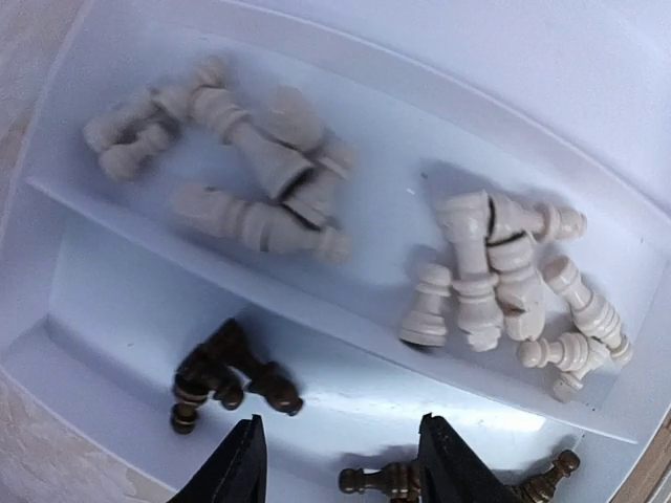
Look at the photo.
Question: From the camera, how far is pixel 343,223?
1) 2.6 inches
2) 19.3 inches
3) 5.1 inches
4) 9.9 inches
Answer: 3

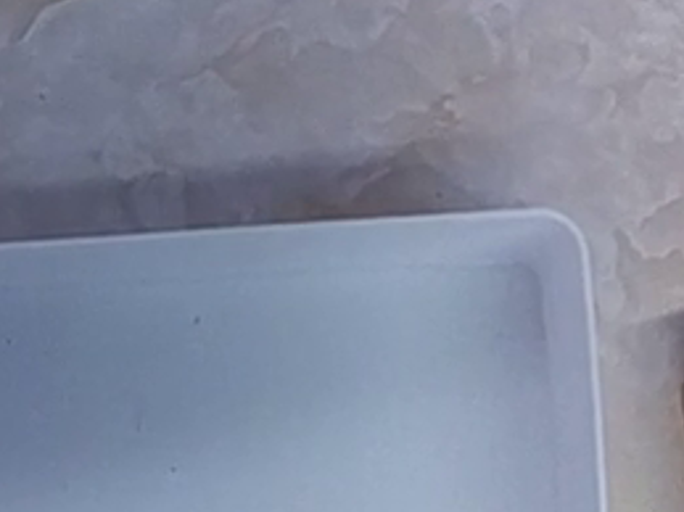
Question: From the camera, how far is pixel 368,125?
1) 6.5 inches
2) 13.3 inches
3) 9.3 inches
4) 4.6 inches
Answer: 3

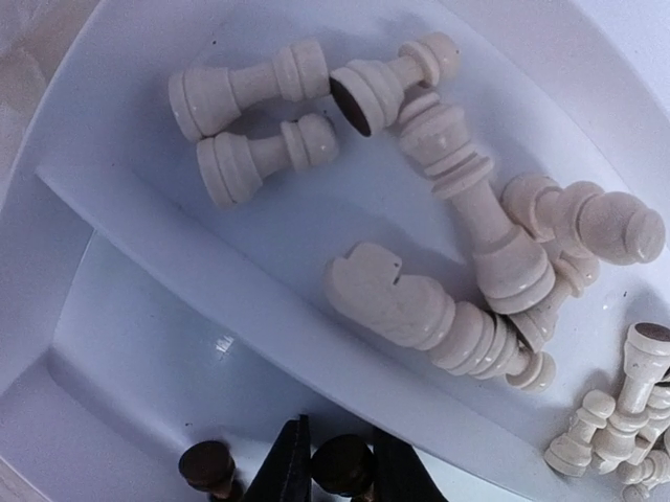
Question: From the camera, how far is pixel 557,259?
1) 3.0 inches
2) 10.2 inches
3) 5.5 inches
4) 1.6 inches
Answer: 1

